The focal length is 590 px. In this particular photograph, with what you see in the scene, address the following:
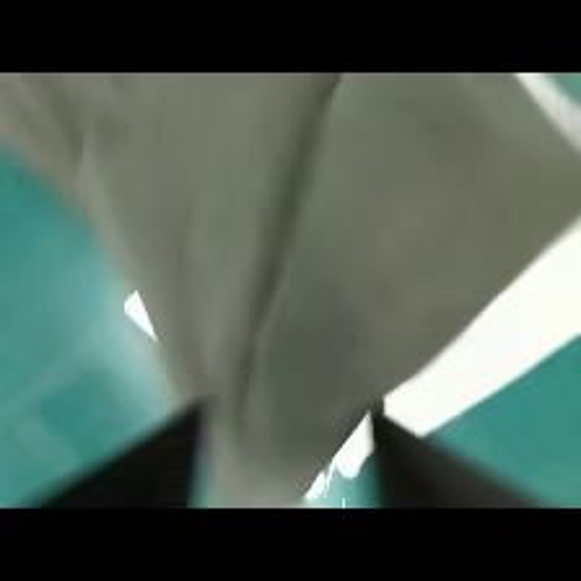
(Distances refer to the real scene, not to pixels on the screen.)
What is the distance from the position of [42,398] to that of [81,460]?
51mm

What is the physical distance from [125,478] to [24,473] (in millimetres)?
346

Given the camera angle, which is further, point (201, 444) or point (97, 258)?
point (97, 258)

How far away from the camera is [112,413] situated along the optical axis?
40.2 centimetres

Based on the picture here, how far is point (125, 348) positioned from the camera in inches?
15.25

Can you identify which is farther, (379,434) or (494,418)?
(494,418)

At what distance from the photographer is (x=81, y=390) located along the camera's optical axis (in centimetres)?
40.2

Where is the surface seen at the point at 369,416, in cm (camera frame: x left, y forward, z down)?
(-3.0, 15.0, 2.4)

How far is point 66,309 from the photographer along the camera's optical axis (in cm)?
38.8

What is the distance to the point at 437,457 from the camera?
12.3cm

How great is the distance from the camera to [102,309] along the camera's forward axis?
38.3 cm

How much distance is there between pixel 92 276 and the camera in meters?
0.378

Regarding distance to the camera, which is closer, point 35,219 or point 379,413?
point 379,413

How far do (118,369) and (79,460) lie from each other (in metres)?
0.076

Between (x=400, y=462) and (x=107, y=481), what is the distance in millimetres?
58

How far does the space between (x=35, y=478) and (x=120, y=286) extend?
158 mm

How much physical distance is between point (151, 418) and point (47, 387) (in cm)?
7.5

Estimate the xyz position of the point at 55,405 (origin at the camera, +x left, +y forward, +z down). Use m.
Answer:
(0.135, 0.408, 0.057)

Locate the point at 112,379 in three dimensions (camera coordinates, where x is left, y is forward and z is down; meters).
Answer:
(0.093, 0.396, 0.038)

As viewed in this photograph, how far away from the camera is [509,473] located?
1.192 ft

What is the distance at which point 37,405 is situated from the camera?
1.347ft
